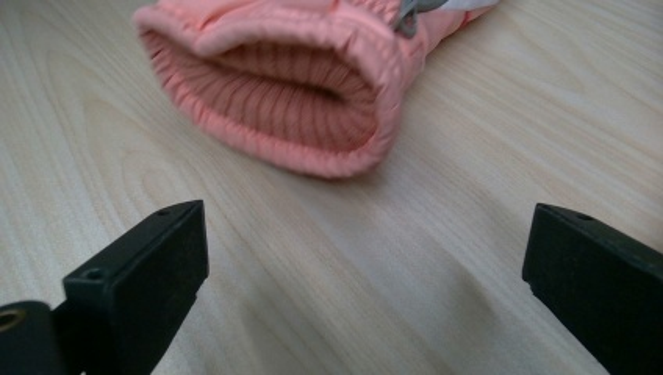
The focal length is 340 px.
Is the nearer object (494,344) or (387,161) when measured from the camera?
(494,344)

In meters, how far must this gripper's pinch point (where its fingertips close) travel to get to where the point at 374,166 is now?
0.02

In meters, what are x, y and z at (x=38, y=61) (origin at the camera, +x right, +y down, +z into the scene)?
(-0.141, -0.061, 0.163)

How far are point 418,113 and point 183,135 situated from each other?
0.10 metres

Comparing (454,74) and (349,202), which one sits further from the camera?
(454,74)

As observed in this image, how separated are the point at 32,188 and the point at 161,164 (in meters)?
0.05

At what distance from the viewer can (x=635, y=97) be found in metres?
0.15

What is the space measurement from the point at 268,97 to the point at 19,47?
14.2cm

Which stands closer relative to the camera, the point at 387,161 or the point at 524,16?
the point at 387,161

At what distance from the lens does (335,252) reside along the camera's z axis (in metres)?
0.12

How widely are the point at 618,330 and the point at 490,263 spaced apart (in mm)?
53

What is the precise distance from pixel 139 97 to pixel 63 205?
0.181 feet

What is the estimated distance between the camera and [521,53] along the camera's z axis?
0.16 metres

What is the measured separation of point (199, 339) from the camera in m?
0.10

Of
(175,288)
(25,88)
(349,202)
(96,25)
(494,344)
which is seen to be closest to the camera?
(175,288)

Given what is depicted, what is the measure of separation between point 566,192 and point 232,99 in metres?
0.13

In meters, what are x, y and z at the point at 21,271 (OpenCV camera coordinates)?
(-0.106, 0.029, 0.116)

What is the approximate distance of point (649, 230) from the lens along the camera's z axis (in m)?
0.12

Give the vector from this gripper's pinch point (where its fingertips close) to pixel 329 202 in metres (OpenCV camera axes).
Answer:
(-0.009, -0.001, 0.015)

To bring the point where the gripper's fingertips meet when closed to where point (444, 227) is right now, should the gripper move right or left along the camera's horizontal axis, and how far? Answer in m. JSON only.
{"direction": "right", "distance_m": 0.032}

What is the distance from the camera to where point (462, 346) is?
0.10 metres

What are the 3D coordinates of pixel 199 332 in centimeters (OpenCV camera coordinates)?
(-4.1, 4.6, 10.6)

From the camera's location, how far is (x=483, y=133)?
0.465 feet

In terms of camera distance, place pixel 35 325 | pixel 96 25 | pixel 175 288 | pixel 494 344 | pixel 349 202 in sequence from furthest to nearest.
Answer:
pixel 96 25, pixel 349 202, pixel 494 344, pixel 175 288, pixel 35 325

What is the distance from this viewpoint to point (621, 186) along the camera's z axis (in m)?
0.13

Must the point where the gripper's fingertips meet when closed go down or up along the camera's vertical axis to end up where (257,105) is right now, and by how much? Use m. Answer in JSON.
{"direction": "up", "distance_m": 0.037}

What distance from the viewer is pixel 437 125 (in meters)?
0.14
